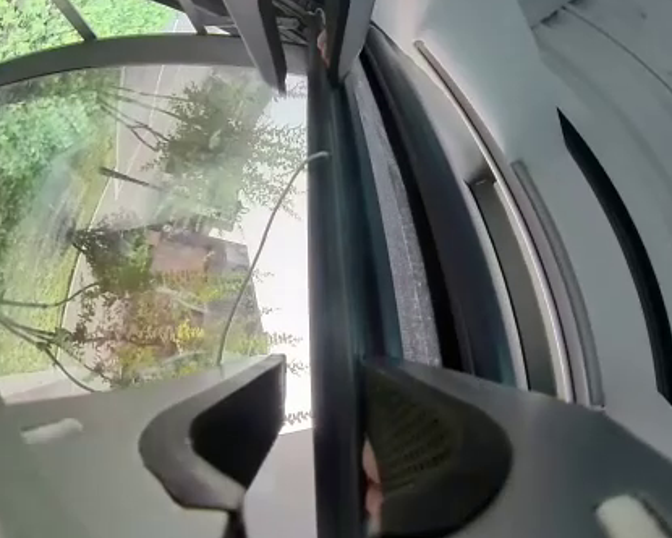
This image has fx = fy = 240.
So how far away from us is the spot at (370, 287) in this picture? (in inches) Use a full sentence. The depth of the spot at (370, 287) is 4.8 in.
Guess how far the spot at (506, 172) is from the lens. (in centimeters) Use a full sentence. From the viewpoint of this photo, the spot at (506, 172) is 23.2 cm away.
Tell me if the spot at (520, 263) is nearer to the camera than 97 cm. yes
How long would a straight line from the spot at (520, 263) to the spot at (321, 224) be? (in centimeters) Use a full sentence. The straight-line distance between the spot at (520, 263) and the spot at (321, 224) is 79.1 cm.
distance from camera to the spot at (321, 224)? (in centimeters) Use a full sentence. Looking through the camera, the spot at (321, 224) is about 12.5 cm away.
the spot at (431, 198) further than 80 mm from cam yes
